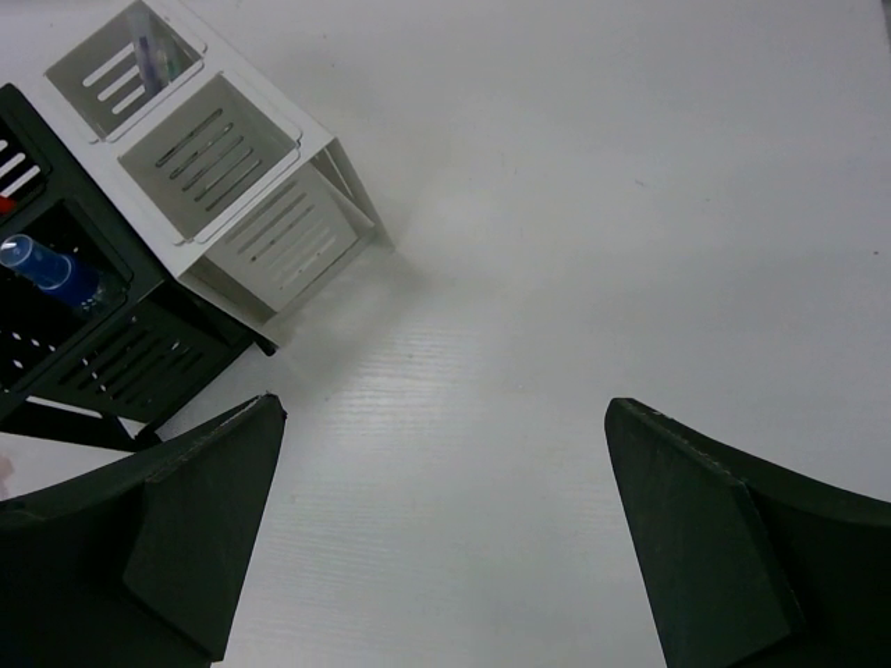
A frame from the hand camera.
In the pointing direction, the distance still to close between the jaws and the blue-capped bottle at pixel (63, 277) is 0.115 m.
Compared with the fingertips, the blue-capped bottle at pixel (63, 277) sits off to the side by 0.190 m to the left.
